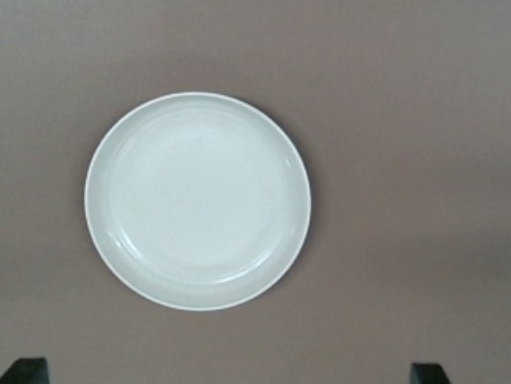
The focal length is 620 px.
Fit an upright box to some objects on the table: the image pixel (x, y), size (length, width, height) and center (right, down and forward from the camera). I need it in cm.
1. white plate: [197, 200], [19.5, 19.4, 1.8], [-5.1, 1.0, 55.9] cm

